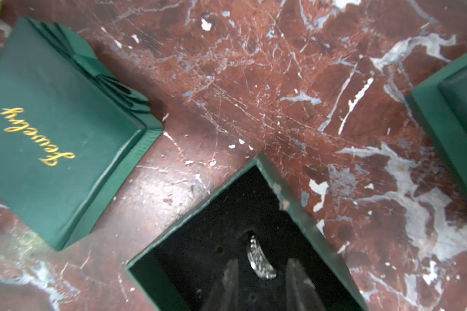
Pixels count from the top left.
Input: which direction should the robot hand go, and how much, to face the box @ (176, 269) straight on
(Unit: inches)
Output: Just 1.8 inches left and 0.9 inches down.
Input: Tool tip moves 1.4 inches along its heading. Still short of the box @ (176, 269) afterwards? True or false?
Output: False.
